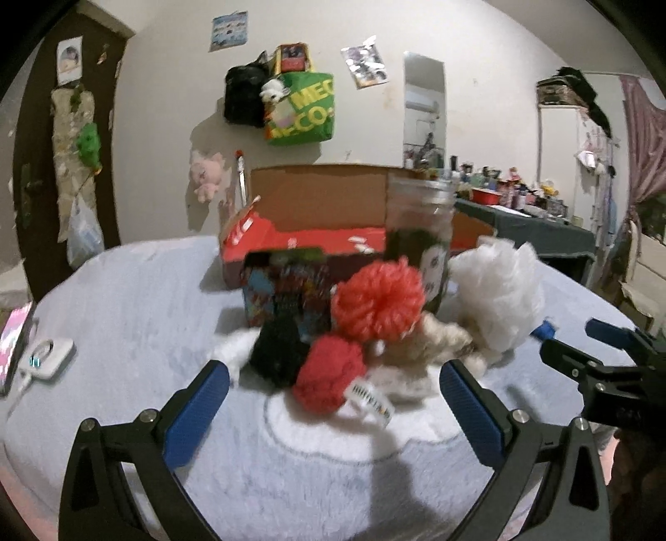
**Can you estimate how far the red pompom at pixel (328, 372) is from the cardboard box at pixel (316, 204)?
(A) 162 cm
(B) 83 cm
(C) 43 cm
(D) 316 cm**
(C) 43 cm

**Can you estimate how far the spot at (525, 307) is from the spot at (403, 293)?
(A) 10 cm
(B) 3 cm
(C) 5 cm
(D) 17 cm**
(A) 10 cm

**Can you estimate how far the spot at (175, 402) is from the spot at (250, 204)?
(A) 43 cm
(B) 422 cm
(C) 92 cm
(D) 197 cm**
(A) 43 cm

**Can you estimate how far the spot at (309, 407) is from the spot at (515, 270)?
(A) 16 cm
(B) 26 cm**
(A) 16 cm

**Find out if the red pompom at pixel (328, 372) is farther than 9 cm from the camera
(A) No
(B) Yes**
(B) Yes

